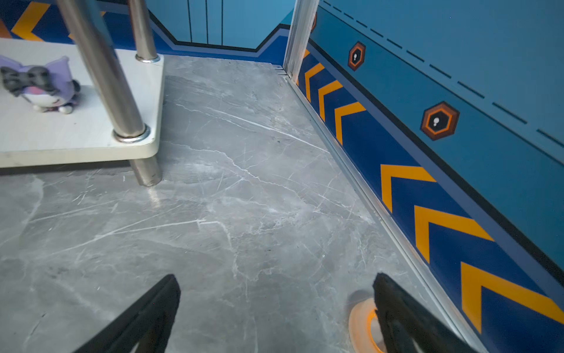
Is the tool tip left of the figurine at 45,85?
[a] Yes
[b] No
b
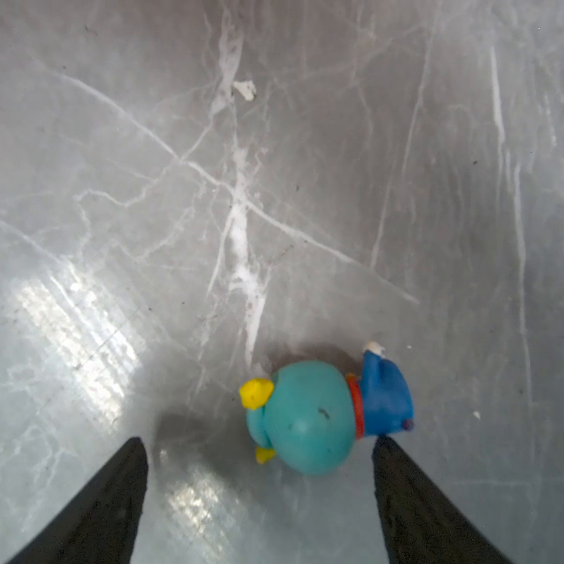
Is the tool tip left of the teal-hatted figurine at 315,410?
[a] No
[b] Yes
b
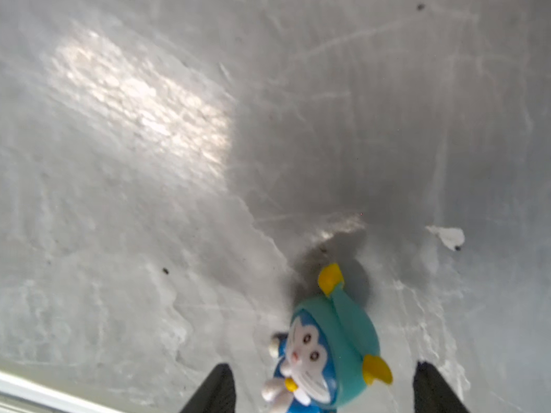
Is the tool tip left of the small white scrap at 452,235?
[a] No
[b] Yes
b
